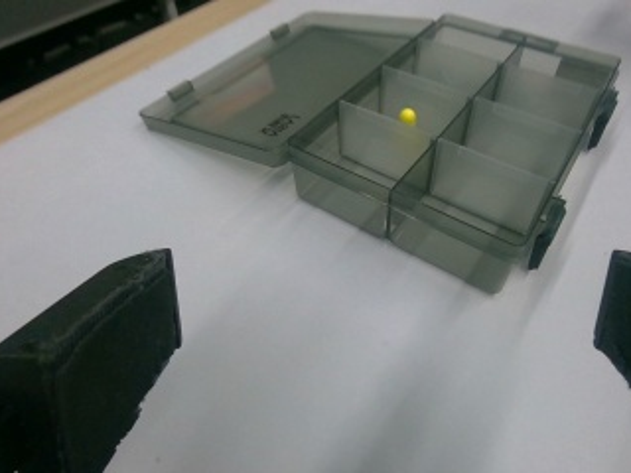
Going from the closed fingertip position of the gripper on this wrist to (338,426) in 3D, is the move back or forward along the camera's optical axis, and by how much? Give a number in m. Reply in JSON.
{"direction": "forward", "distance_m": 0.066}

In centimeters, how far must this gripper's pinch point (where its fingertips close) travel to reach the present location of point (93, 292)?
6.8

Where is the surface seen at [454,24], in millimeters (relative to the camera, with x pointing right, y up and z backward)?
(107, 163, -320)

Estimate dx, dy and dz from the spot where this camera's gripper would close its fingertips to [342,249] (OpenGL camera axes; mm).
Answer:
(-3, 0, -125)

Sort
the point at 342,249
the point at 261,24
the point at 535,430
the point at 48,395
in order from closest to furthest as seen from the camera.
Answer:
the point at 48,395 < the point at 535,430 < the point at 342,249 < the point at 261,24

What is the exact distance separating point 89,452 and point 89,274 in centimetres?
19.7

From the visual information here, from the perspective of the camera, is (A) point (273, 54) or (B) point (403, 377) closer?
(B) point (403, 377)

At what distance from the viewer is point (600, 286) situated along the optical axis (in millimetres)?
210

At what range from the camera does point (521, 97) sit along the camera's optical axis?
27.6 centimetres

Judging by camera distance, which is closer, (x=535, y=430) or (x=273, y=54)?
(x=535, y=430)

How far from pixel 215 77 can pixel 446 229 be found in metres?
0.252

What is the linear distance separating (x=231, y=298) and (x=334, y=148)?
0.117 meters

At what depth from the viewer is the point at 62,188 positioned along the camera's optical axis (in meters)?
0.287

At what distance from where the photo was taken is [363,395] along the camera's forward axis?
186mm

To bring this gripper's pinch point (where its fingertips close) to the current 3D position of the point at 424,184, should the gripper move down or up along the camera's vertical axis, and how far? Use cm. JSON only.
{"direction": "up", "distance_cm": 3.7}

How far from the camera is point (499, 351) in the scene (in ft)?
0.633

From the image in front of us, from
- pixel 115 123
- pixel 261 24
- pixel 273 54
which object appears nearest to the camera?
pixel 115 123

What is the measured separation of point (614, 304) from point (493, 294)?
0.443ft

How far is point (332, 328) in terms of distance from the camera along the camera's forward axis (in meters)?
0.207

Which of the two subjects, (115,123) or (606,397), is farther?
(115,123)

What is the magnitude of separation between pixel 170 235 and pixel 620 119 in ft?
1.052

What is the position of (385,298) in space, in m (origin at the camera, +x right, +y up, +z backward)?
(0.036, -0.031, -0.215)

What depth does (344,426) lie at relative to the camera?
0.584ft

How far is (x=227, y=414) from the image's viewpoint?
7.31 inches

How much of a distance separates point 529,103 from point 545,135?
0.054 meters

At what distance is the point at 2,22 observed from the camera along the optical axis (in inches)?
58.79

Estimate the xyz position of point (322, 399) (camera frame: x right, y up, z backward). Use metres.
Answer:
(0.003, -0.071, -0.186)
